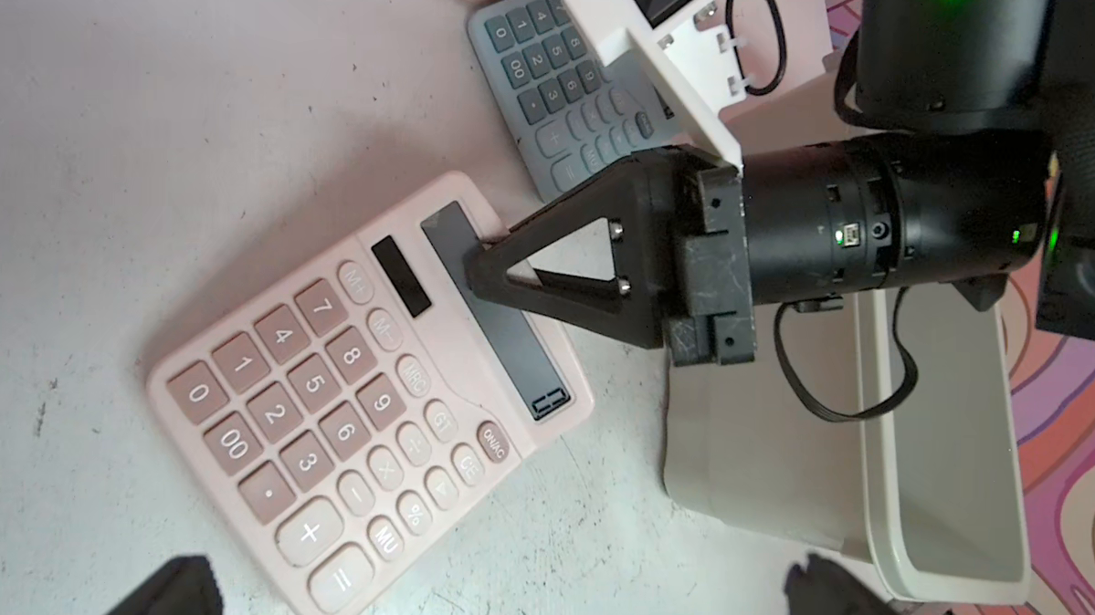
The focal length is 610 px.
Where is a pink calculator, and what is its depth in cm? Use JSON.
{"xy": [362, 400], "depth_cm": 24.4}
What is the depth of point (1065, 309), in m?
0.198
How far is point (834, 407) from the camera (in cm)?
30.9
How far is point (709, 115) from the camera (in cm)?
21.9
